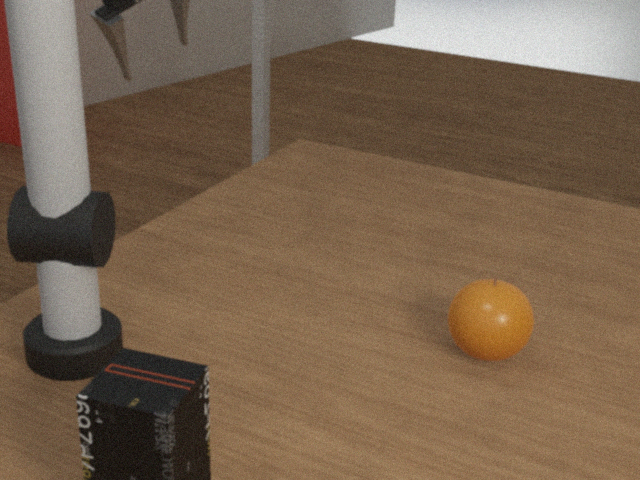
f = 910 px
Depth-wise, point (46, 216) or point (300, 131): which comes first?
Looks like point (46, 216).
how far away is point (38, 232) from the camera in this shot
Estimated at 79.8 cm.
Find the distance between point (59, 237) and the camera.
Close to 79.7 cm.
